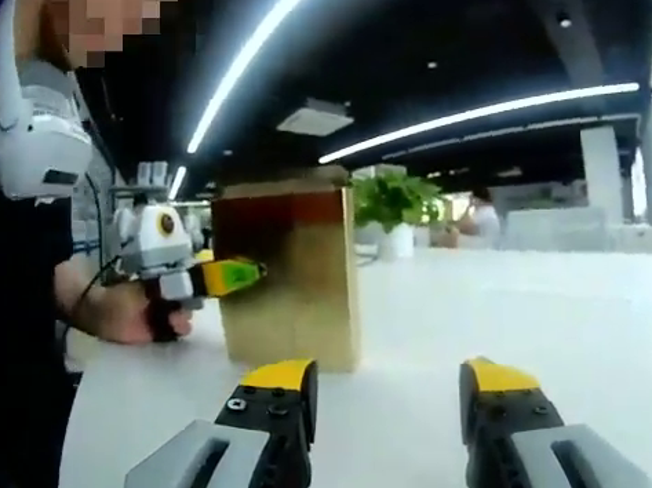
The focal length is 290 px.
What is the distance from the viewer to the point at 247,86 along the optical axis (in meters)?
3.344

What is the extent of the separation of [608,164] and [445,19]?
3.916 metres

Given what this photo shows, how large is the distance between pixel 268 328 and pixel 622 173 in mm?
5881

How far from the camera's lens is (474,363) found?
0.316 ft

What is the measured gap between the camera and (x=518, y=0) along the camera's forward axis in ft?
4.894

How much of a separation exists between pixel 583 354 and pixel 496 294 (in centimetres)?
26.8

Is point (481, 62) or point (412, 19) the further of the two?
point (481, 62)

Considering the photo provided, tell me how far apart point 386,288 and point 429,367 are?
1.093ft

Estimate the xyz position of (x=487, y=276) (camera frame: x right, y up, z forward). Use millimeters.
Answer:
(361, -77, 589)

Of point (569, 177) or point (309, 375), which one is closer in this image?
point (309, 375)

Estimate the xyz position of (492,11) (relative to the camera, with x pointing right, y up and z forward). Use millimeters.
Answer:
(1430, 2198, 1750)

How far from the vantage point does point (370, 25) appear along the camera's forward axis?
2261 millimetres

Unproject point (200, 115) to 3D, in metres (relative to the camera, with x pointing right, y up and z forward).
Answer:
(-2.039, 1.937, 3.962)

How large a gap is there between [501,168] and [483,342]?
18.075 feet

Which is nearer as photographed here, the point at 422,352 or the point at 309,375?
the point at 309,375

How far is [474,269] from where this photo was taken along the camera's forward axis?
2.260 ft

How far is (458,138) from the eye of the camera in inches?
179.65

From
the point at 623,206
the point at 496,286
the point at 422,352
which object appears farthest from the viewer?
the point at 623,206

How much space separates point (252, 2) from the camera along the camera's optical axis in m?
1.898

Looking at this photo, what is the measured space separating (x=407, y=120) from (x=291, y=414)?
189.41 inches

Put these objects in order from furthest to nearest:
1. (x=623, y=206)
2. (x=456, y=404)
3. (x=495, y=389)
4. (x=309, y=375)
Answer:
(x=623, y=206), (x=456, y=404), (x=309, y=375), (x=495, y=389)

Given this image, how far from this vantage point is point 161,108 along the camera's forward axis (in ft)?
11.794

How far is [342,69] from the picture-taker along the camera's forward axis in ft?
10.011
